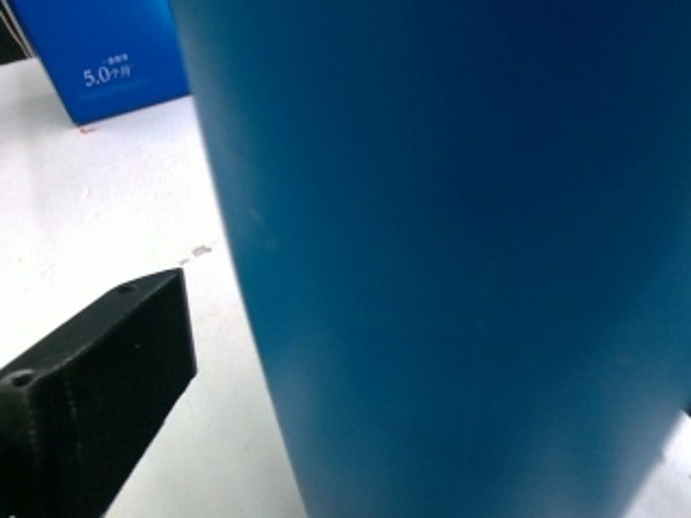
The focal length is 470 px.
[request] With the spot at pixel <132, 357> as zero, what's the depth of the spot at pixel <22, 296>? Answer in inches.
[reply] ~5.4 in
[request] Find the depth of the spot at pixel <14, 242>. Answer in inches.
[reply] ~9.8 in
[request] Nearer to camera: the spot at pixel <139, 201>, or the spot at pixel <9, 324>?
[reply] the spot at pixel <9, 324>
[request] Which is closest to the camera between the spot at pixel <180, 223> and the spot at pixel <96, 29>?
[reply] the spot at pixel <180, 223>
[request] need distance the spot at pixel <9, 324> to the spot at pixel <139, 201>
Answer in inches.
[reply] ~3.6 in
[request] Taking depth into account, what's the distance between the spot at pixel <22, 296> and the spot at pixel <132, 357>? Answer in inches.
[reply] ~6.9 in
